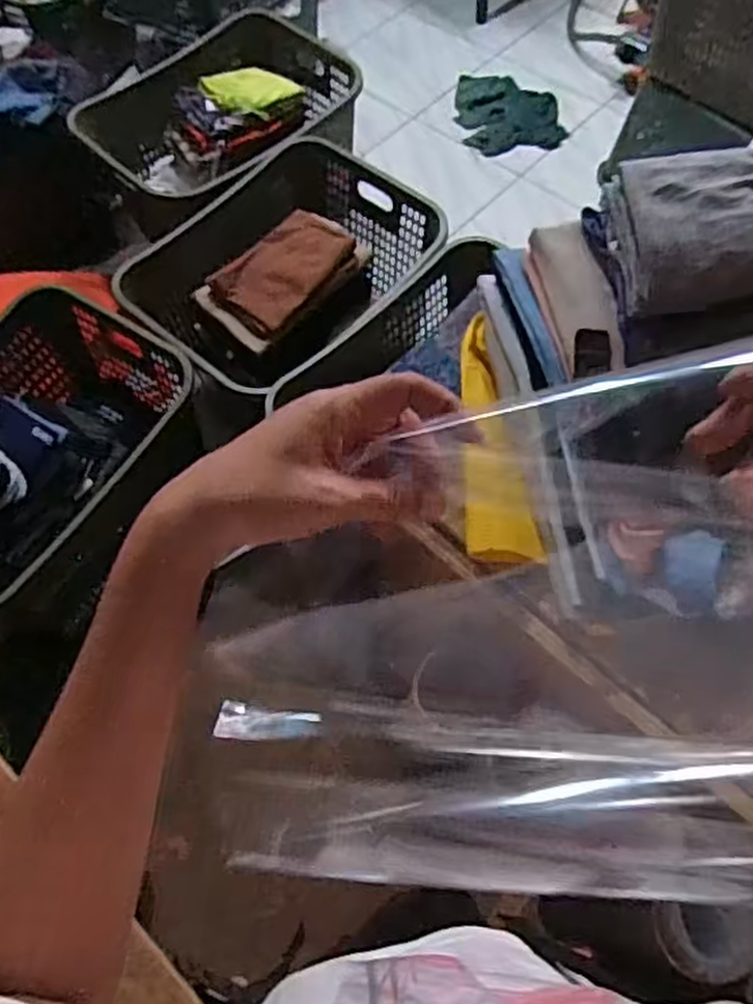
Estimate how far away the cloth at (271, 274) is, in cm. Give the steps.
Edge pixels: (325, 218), (234, 317)
True size ≈ 25.3 cm
Size in pixels = √((325 - 234)² + (317 - 218)²) = 134 px
Focal length ≈ 760 px
Distance from the camera = focal length × true size / size in pixels = 760 × 25.3 / 134 = 143.5 cm
